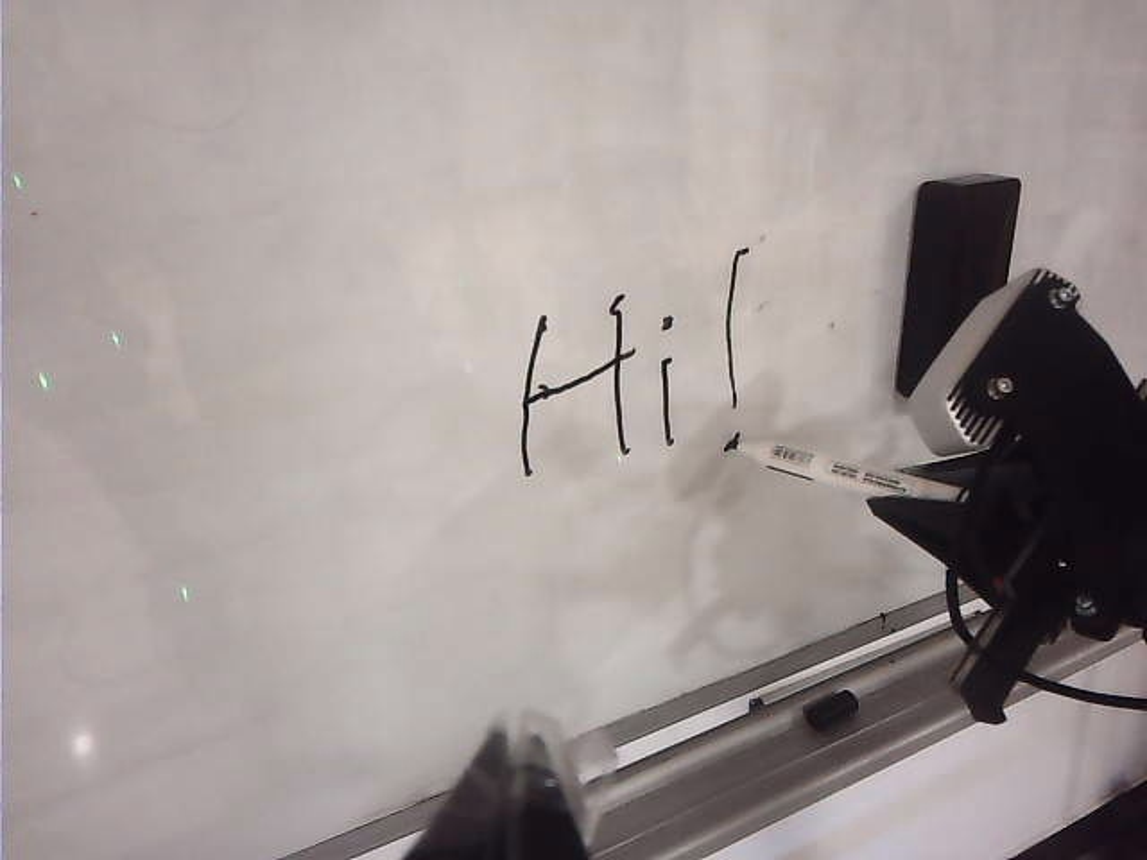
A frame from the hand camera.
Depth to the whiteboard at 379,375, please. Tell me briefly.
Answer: That's 341mm.
